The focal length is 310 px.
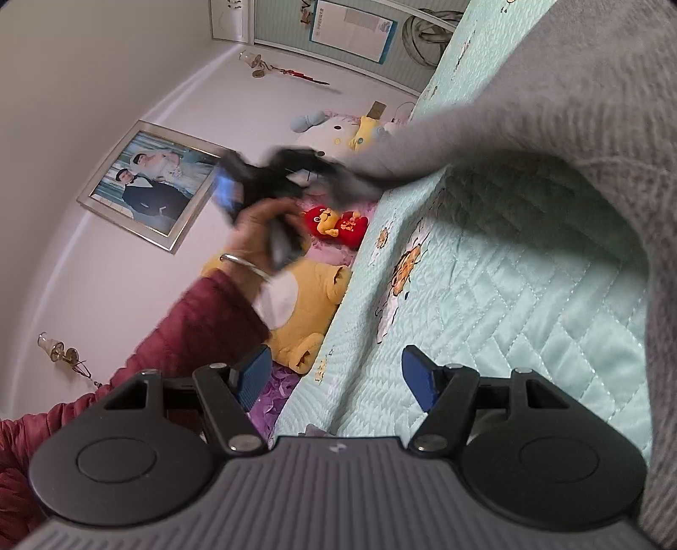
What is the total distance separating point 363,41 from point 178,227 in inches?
73.11

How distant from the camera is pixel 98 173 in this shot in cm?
156.3

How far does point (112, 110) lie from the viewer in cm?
154.6

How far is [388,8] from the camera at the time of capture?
1.560 metres

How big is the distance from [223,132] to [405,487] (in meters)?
2.164

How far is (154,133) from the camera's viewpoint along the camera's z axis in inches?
67.84

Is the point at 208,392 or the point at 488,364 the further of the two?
the point at 488,364

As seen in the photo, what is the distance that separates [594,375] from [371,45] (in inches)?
100.30

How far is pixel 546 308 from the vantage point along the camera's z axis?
0.317 feet

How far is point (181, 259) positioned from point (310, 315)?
90.6cm

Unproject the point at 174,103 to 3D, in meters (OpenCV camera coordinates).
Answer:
(-1.219, -1.274, 1.828)

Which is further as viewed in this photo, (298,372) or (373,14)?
(373,14)

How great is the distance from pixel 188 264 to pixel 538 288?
1674 millimetres

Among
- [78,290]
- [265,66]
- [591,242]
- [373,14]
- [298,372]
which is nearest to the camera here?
[591,242]

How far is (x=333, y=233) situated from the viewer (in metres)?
1.352

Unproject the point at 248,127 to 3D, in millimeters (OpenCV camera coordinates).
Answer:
(-606, -974, 1849)

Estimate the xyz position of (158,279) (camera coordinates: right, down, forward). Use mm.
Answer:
(-965, 15, 1474)

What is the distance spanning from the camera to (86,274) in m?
1.384

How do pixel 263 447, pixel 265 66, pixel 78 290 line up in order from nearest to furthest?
pixel 263 447 → pixel 78 290 → pixel 265 66

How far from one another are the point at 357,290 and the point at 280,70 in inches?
80.55

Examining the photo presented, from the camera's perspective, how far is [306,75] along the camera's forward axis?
194.0 centimetres

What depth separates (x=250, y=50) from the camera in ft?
6.915

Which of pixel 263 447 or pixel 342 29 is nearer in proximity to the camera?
pixel 263 447
